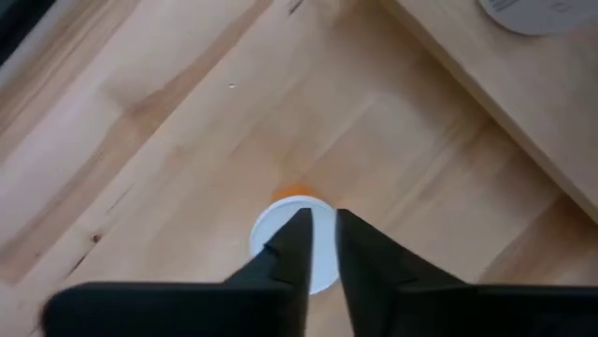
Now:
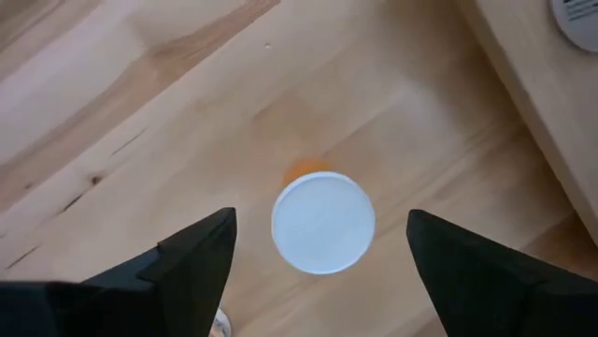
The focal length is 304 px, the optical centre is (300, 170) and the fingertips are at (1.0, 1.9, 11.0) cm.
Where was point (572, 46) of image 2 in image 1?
[509, 32]
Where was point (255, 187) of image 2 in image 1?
[241, 221]
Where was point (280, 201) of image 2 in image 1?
[253, 234]
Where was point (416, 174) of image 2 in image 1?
[397, 178]
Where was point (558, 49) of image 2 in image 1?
[497, 37]
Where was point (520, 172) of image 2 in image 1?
[501, 157]
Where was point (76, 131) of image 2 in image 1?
[71, 197]
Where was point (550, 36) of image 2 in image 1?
[486, 26]
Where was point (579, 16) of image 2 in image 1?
[505, 6]
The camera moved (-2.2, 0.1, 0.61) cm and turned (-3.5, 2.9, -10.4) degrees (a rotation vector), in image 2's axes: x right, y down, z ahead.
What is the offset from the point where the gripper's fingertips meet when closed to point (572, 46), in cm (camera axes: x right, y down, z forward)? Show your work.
Match in image 1: (509, 32)
Lens distortion: small
Corrected for the turn = (509, 32) rotated by (3.5, -2.9, 10.4) degrees = (515, 53)
Shift in x = 515 - 572 = -57 px
Pixels from centre = 515 - 300 = 215 px
Depth = (focal length * move right - pixels from centre * move ahead) / shift = (304 * (-2.2) - 215 * 0.61) / (-57) = (-668.8 - 131.15) / (-57) = -799.95 / (-57) = 14.0 cm
Right of the camera ≈ 12.7 cm
Down from the camera ≈ -5.8 cm
From the fingertips = (right, down, depth) - fingertips = (12.7, -5.8, 14.0) - (1.0, 1.9, 11.0) = (11.7, -7.7, 3.0) cm
Is that point where the fingertips would close? no
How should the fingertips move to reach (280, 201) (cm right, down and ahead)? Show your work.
Match in image 1: (253, 234)
Lens distortion: small
Corrected for the turn = (253, 234) rotated by (3.5, -2.9, 10.4) degrees = (229, 205)
Shift in x = 229 - 280 = -51 px
Pixels from centre = 229 - 300 = -71 px
Depth = (focal length * move right - pixels from centre * move ahead) / shift = (304 * (-2.2) - (-71) * 0.61) / (-51) = (-668.8 - (-43.31)) / (-51) = -625.49 / (-51) = 12.3 cm
Right of the camera = (x - centre x) * depth / focal length = (280 - 300) * 12.3 / 304 = -0.8 cm
Down from the camera = (y - centre y) * depth / focal length = (201 - 170) * 12.3 / 304 = 1.3 cm
From the fingertips = (right, down, depth) - fingertips = (-0.8, 1.3, 12.3) - (1.0, 1.9, 11.0) = (-1.8, -0.6, 1.3) cm
Is that point where the fingertips would close? maybe
